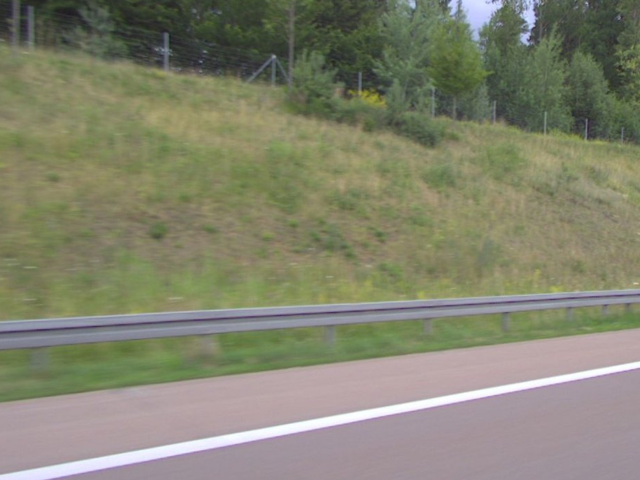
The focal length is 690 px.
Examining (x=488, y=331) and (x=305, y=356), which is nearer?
(x=305, y=356)

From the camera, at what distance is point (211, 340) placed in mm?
11438

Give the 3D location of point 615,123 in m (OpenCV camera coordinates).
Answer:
(25.86, -9.89, 57.39)

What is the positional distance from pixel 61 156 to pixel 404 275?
8.91 metres

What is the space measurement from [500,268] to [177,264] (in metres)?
9.56

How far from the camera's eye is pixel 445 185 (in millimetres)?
25603

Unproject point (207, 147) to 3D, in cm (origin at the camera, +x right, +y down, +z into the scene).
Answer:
(-319, -258, 2061)

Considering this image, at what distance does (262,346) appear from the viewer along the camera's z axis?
10.1 meters

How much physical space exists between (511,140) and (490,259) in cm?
1955

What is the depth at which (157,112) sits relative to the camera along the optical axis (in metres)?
22.5

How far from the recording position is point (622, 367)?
28.8ft

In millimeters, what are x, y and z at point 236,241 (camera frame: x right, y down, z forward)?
(-1927, 32, 16793)

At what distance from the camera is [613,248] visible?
83.3ft

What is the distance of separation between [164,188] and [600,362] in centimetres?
1215

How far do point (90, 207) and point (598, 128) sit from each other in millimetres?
48440

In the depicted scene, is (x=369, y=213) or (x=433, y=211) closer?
(x=369, y=213)

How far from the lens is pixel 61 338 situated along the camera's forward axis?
8.42m

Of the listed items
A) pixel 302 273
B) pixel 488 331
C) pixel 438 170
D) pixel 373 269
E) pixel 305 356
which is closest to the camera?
pixel 305 356

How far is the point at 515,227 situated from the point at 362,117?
28.5 ft

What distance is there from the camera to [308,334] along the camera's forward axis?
12.3m

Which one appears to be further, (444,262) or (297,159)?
(297,159)

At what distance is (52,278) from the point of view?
1308 cm

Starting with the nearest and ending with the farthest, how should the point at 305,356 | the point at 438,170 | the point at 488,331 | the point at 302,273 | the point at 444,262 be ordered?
the point at 305,356 → the point at 488,331 → the point at 302,273 → the point at 444,262 → the point at 438,170
